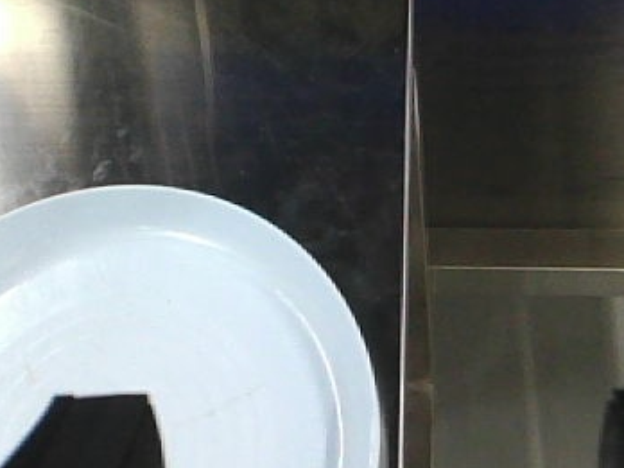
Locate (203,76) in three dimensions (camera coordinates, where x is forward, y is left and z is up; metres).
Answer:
(0.377, 0.045, 0.067)

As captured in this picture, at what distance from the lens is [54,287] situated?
13.04 inches

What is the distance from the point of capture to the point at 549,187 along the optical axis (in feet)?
2.625

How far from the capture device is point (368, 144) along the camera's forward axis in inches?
13.71

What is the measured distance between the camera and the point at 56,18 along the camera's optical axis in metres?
0.405

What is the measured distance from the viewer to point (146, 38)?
39.2cm

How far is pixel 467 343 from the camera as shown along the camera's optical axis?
1.118 meters

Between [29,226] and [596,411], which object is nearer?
[29,226]

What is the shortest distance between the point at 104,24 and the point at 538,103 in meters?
0.550

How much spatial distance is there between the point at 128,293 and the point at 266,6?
145 millimetres

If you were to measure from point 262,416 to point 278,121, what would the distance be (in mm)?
123

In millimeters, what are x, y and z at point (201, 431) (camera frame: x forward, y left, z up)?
(302, 36, -66)

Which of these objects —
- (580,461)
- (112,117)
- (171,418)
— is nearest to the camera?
(171,418)

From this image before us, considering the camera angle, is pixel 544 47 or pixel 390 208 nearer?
pixel 390 208

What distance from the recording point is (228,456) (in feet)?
0.970

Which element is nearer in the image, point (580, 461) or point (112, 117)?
point (112, 117)

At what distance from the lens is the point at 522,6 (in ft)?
3.011

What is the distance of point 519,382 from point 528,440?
2.79 inches

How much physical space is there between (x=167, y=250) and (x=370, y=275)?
7.5 centimetres

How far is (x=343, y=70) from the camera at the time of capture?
367 mm

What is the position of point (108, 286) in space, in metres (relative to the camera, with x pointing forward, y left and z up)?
(0.330, 0.073, -0.019)

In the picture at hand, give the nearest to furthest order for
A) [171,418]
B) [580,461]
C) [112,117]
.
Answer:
[171,418] → [112,117] → [580,461]

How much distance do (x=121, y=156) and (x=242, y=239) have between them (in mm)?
77
